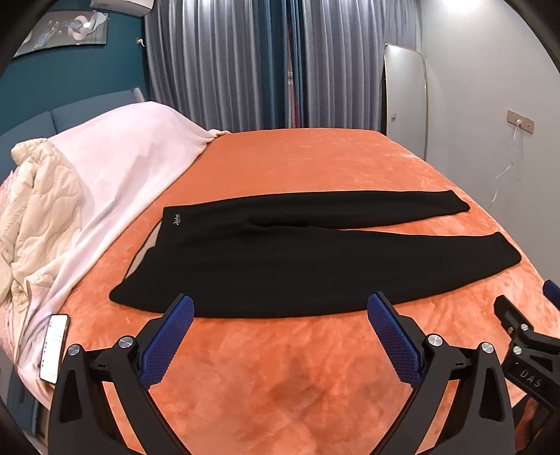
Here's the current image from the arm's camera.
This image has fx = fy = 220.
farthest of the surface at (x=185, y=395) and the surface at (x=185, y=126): The surface at (x=185, y=126).
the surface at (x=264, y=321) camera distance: 27.2 cm.
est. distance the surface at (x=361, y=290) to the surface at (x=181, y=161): 89.6 cm.
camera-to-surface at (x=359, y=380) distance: 19.3 cm.
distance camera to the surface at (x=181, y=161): 85.7 cm.
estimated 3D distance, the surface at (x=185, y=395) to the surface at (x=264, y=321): 14.6 cm.
